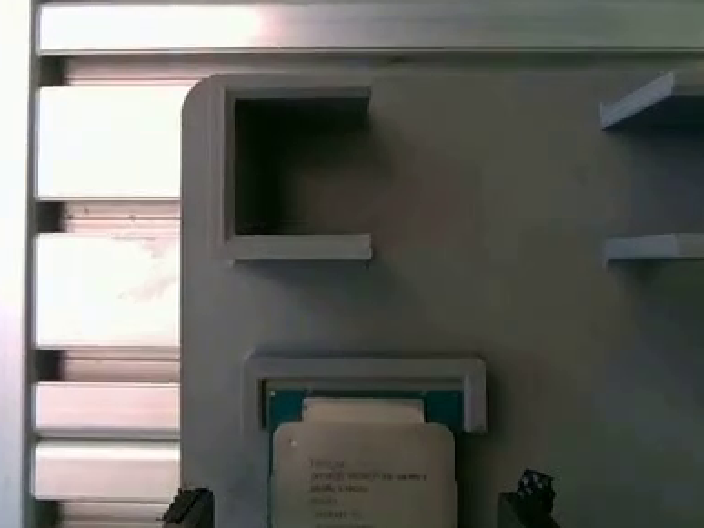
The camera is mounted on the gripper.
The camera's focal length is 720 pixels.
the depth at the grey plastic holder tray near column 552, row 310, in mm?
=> 187 mm
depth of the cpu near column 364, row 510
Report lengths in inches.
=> 6.7 in
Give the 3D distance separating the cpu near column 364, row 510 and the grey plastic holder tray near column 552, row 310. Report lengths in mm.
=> 68 mm
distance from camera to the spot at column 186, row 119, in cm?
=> 18.6 cm
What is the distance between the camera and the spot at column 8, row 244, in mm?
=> 190 mm
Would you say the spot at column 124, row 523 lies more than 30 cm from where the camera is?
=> no
